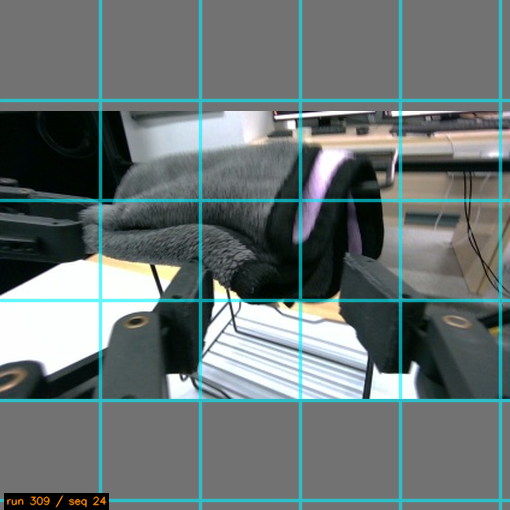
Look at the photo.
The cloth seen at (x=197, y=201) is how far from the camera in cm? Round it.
14 centimeters
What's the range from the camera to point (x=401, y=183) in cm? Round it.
121 centimeters
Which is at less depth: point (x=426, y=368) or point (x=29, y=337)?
Point (x=426, y=368)
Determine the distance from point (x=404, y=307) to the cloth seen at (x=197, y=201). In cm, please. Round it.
11 centimeters
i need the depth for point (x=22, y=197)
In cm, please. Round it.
17 centimeters
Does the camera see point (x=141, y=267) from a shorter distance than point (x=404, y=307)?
No
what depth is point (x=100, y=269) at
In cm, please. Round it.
63 centimeters
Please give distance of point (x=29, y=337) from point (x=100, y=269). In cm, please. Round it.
22 centimeters
